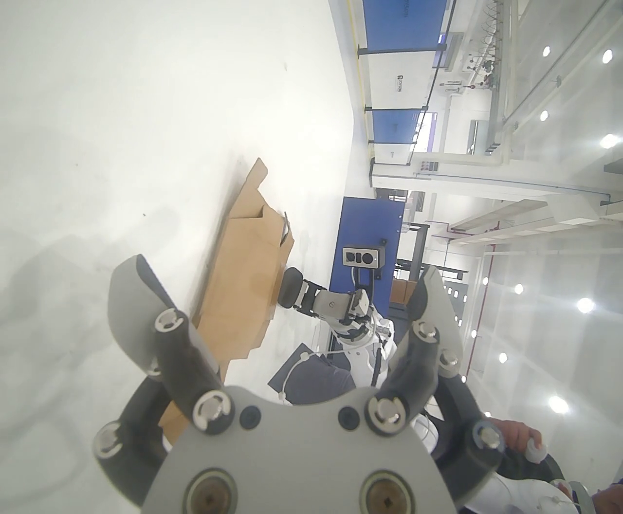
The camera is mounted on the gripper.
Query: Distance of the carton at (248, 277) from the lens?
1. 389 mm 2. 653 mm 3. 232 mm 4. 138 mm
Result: 3.
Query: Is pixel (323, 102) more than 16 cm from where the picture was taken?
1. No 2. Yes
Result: 2.
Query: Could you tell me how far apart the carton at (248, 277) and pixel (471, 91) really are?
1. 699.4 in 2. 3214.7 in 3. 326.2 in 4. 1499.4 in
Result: 3.
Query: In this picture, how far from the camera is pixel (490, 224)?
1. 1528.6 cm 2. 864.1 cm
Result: 2.
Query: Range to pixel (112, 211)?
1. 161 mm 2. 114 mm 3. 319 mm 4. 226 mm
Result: 2.
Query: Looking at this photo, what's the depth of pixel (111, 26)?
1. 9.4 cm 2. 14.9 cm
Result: 1.
